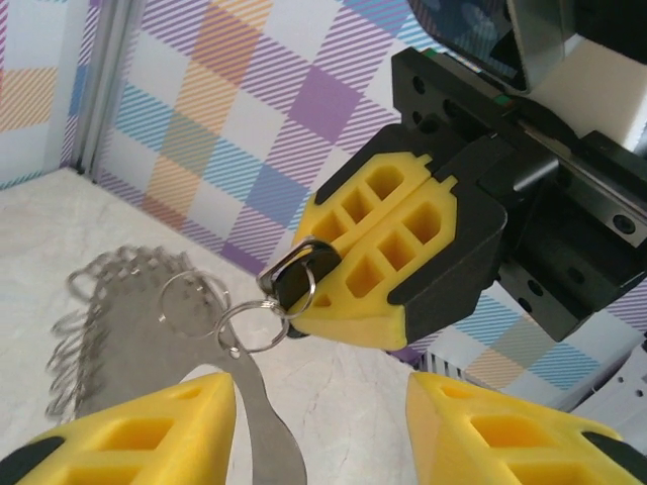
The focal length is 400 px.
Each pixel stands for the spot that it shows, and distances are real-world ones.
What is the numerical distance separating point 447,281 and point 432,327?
2.9 centimetres

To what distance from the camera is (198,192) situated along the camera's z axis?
0.723 meters

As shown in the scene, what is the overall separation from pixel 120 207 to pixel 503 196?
26.42 inches

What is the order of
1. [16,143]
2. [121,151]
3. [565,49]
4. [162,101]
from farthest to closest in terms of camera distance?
1. [121,151]
2. [162,101]
3. [16,143]
4. [565,49]

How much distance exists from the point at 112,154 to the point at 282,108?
33.7 centimetres

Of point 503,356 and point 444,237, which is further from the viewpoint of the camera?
point 503,356

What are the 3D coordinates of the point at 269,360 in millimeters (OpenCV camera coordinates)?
(-68, 165, 562)

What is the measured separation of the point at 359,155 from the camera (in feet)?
0.428

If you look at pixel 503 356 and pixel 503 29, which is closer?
pixel 503 29

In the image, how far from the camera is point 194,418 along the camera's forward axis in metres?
0.070

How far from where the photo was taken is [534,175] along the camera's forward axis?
0.105 m

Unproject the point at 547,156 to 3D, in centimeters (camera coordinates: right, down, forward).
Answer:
(6.1, -2.3, 10.5)

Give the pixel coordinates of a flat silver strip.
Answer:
(265, 433)

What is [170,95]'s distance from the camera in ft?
2.144

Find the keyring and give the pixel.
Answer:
(281, 305)

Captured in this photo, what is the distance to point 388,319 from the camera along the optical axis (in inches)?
4.40

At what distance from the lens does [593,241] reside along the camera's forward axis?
114 millimetres

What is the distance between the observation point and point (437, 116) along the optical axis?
5.11 inches

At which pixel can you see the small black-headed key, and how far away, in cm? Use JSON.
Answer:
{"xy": [298, 286], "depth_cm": 11.9}

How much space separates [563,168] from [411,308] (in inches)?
2.28
